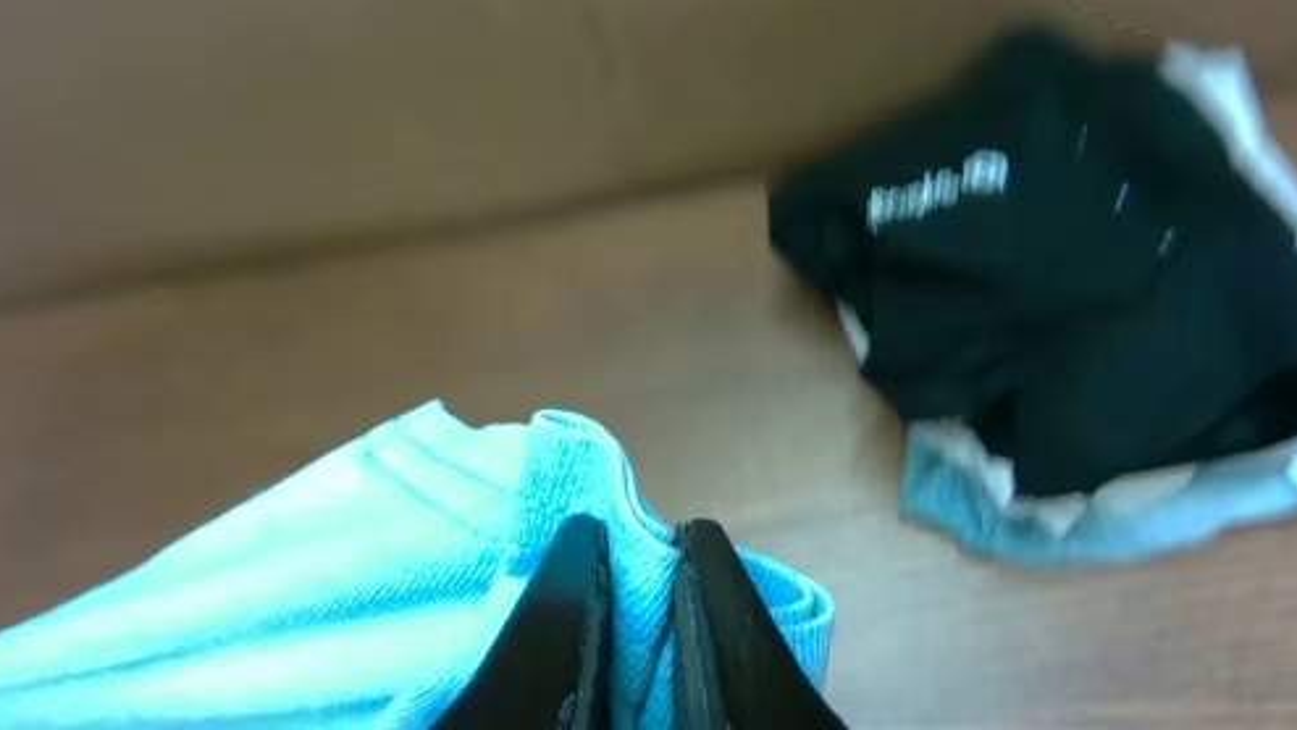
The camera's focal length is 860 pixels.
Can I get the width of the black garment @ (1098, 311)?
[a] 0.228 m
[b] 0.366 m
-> [a] 0.228 m
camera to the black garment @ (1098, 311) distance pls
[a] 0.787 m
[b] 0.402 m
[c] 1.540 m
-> [b] 0.402 m
